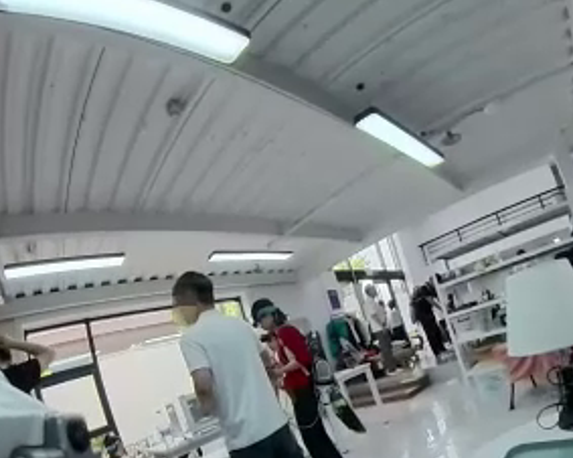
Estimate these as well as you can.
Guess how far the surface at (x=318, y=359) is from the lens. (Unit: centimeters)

approx. 208.1 centimeters

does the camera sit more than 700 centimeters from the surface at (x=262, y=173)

no

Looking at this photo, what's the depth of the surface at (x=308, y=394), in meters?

approx. 2.003 meters

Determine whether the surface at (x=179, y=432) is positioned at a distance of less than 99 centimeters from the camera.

no

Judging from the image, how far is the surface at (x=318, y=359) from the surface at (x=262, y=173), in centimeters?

approx. 200.3 centimeters

